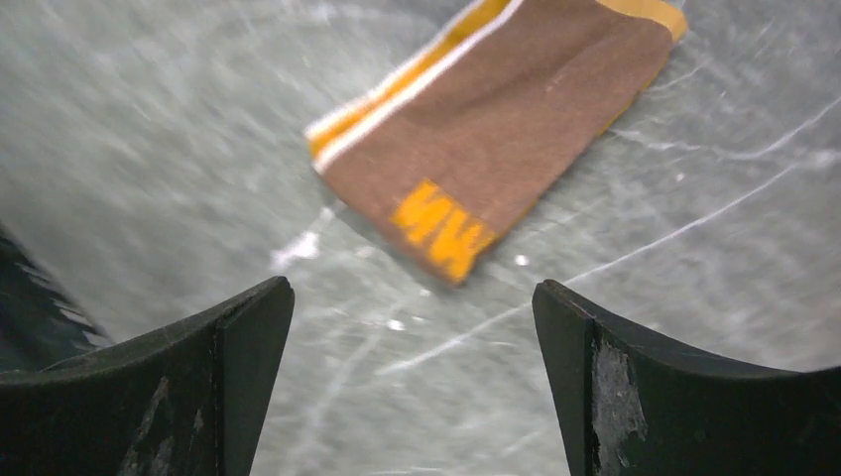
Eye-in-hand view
Prompt: How far are the pincers' tips from the brown towel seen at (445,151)?
1) 39.4 cm
2) 14.8 cm
3) 24.1 cm
4) 64.3 cm
Response: 2

